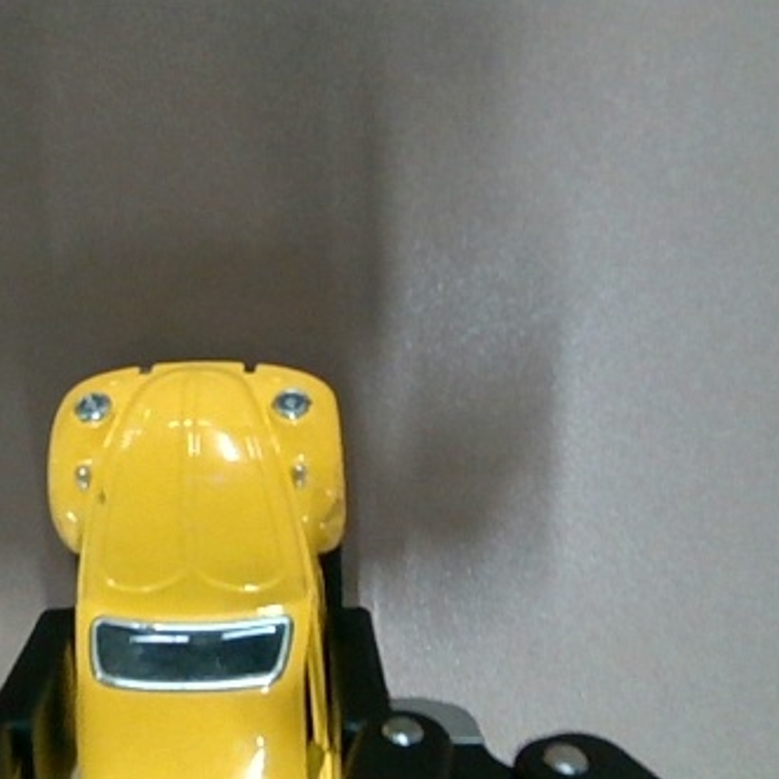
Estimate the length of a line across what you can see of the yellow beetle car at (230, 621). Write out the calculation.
Actual size: about 3.4 cm
Edges: (76, 621), (323, 621)
Apparent size = 323 - 76 = 247 px
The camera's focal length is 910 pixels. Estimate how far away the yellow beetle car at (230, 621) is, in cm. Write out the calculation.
Depth = focal length * actual size / apparent size = 910 * 3.4 / 247 = 12.5 cm
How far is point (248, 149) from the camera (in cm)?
14.5
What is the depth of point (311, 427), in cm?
13.3
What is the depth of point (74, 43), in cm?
14.4
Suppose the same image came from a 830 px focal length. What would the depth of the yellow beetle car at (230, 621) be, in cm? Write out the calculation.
Depth = focal length * actual size / apparent size = 830 * 3.4 / 247 = 11.4 cm
